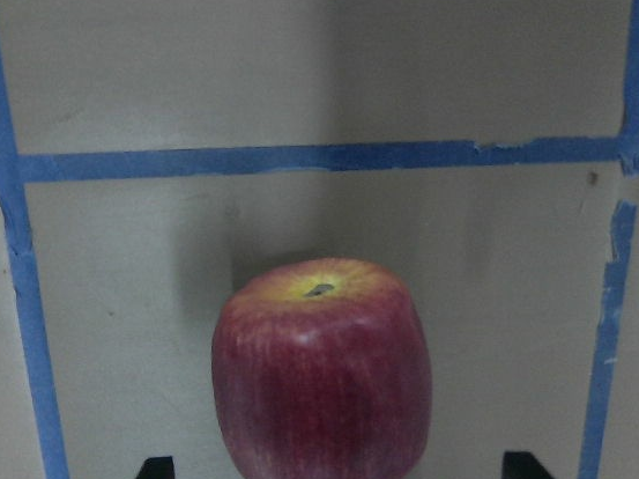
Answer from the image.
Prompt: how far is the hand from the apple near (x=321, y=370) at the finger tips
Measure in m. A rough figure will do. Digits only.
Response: 0.03

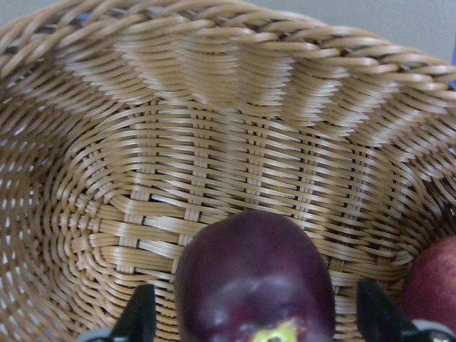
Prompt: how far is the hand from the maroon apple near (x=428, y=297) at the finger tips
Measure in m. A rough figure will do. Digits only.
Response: 0.09

